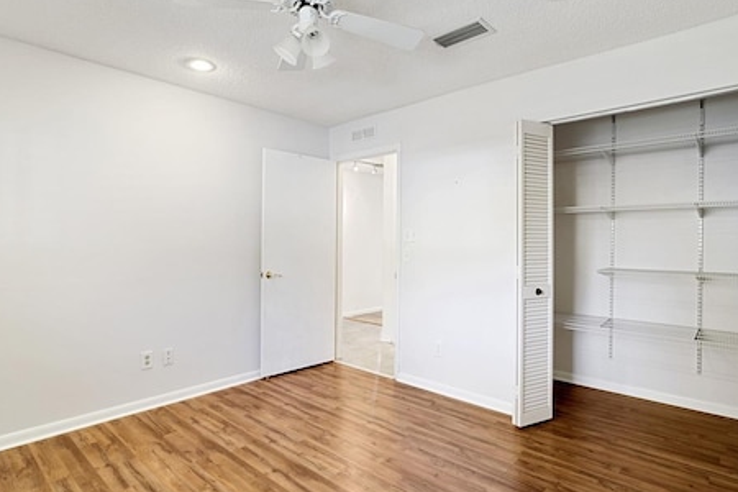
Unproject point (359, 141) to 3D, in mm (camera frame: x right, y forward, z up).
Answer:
(-87, 4394, 1083)

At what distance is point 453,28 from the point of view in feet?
8.29

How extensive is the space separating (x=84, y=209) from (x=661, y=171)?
4.45 meters

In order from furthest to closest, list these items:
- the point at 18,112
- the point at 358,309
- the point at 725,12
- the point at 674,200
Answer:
the point at 358,309 > the point at 674,200 > the point at 18,112 > the point at 725,12

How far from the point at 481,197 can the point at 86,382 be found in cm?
328

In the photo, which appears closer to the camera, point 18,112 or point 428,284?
point 18,112

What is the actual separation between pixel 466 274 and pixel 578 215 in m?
1.26

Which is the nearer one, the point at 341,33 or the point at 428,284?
the point at 341,33

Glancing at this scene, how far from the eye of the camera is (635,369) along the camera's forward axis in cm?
353

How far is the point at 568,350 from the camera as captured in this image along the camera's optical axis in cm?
394

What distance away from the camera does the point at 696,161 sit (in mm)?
3243

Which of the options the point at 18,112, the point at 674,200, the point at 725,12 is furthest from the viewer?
the point at 674,200

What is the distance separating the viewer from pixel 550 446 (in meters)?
2.69

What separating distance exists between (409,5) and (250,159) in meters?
2.24

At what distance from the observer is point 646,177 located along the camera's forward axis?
3.48 m

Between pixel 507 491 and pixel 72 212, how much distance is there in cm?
329

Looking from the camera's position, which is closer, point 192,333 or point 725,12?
point 725,12

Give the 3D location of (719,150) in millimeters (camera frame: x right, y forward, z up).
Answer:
(2642, 3130, 721)

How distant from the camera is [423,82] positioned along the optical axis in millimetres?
3391

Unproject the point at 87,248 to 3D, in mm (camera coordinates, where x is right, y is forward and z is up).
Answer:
(-2013, 3056, -19)

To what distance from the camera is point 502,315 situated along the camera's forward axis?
129 inches

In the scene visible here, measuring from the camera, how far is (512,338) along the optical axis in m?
3.21

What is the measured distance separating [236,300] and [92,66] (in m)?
2.13
